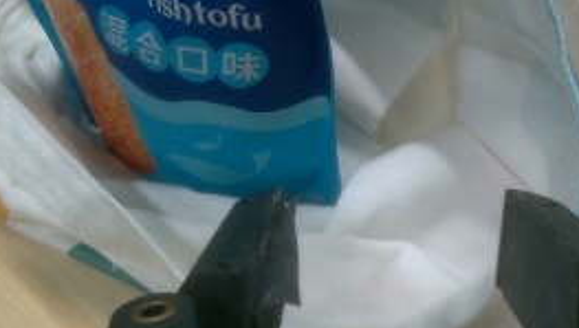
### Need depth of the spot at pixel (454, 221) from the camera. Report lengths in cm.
20 centimetres

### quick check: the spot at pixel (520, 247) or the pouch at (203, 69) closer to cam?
The spot at pixel (520, 247)

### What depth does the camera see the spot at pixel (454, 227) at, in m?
0.20 metres

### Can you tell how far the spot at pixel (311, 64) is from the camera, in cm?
17 centimetres

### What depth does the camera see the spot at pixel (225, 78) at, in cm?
17 centimetres

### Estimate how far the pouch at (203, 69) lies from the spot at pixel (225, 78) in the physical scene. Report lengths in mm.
8 millimetres

